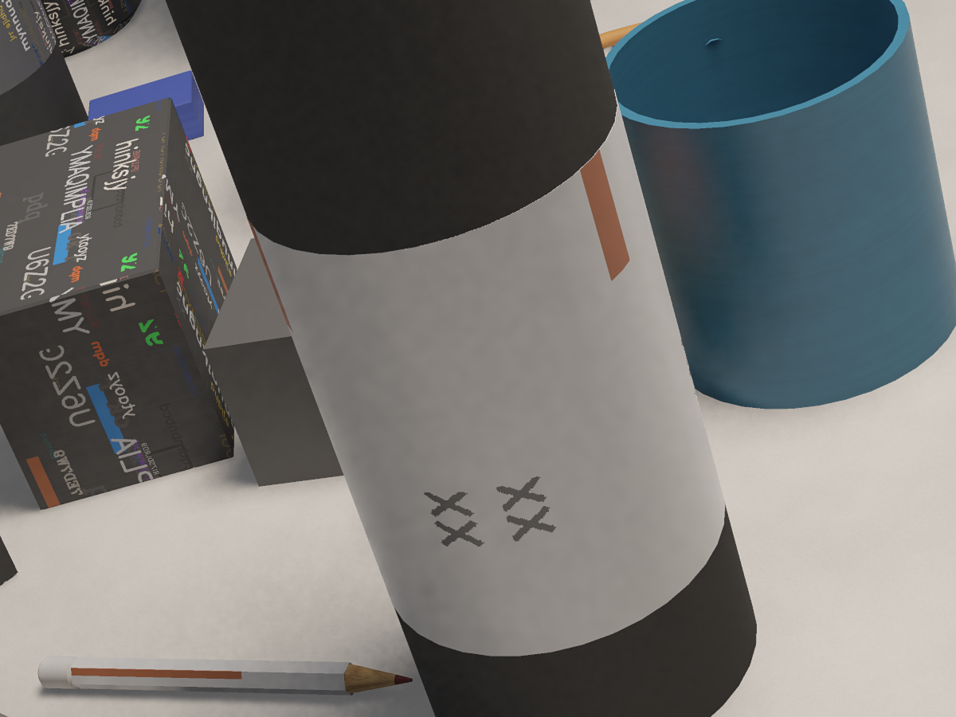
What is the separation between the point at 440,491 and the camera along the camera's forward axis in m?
0.52

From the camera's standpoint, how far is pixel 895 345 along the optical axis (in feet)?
2.17

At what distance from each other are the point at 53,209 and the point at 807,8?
9.78 inches

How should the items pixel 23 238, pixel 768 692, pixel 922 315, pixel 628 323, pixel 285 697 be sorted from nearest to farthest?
pixel 628 323, pixel 768 692, pixel 285 697, pixel 922 315, pixel 23 238

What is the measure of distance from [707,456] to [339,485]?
172 millimetres

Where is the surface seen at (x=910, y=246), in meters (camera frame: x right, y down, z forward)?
(0.123, -0.032, 0.653)

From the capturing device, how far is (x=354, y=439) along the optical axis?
0.53 m

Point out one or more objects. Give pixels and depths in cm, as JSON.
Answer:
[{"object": "mug", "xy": [790, 196], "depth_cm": 63.0}, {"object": "pencil", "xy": [213, 675], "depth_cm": 62.8}]

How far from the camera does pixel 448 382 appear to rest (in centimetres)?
50.5

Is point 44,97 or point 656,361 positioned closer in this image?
point 656,361

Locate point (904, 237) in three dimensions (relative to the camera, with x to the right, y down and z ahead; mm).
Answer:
(120, -34, 650)

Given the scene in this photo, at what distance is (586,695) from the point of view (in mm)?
554

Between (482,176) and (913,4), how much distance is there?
1.392ft

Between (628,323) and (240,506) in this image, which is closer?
(628,323)

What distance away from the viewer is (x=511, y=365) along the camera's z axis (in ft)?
1.65

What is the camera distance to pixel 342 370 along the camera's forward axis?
516 millimetres

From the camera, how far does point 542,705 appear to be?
55.7 cm

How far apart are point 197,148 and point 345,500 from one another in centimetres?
27.5
